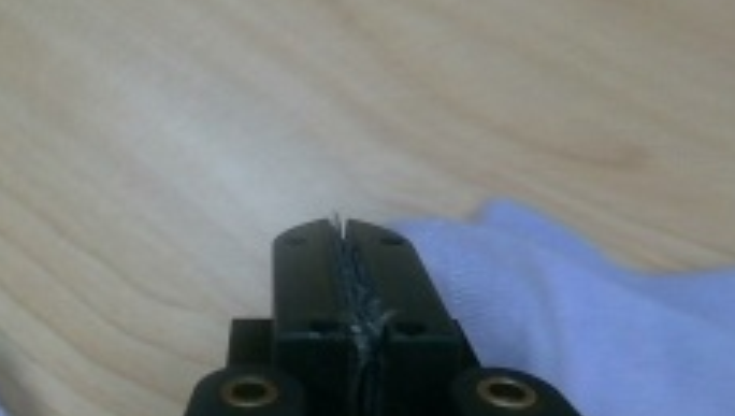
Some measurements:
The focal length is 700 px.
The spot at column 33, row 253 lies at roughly 15.5 centimetres from the camera.
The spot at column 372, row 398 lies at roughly 8.2 centimetres from the camera.
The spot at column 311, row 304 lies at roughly 8.8 centimetres from the camera.
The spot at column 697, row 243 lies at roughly 17.2 centimetres from the camera.
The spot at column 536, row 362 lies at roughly 14.3 centimetres from the camera.
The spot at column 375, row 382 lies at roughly 8.2 centimetres from the camera.
